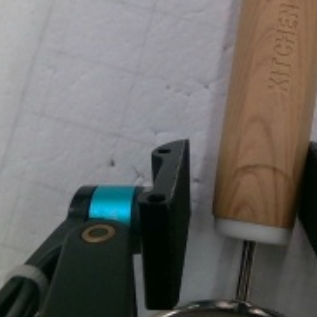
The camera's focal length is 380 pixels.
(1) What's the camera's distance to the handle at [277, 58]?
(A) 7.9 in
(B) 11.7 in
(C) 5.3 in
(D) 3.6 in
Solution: (D)
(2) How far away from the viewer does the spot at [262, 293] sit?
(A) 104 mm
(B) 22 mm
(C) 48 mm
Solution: (A)
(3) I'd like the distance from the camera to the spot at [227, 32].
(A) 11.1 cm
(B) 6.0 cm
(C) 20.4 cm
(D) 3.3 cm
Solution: (A)
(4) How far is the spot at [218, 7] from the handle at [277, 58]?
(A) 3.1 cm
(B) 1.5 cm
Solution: (A)
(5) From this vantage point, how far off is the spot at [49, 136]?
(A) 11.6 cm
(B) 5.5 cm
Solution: (A)
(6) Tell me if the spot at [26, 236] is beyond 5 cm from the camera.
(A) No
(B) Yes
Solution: (B)
